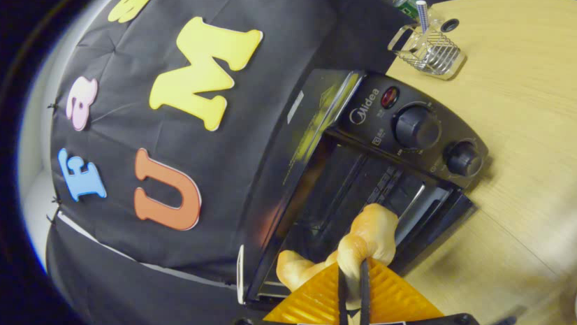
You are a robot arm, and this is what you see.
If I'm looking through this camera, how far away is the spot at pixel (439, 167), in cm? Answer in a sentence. The camera is separated from the spot at pixel (439, 167) by 16.6 centimeters.
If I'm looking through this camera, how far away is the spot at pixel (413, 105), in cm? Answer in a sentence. The camera is separated from the spot at pixel (413, 105) by 14.1 centimeters.
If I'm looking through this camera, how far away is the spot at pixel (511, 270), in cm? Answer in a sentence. The camera is separated from the spot at pixel (511, 270) by 10.3 centimeters.
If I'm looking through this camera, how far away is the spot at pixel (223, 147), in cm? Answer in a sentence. The camera is separated from the spot at pixel (223, 147) by 65.8 centimeters.
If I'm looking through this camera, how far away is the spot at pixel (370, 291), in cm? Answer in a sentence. The camera is separated from the spot at pixel (370, 291) by 8.4 centimeters.
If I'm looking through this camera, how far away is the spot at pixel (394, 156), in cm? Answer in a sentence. The camera is separated from the spot at pixel (394, 156) by 15.8 centimeters.
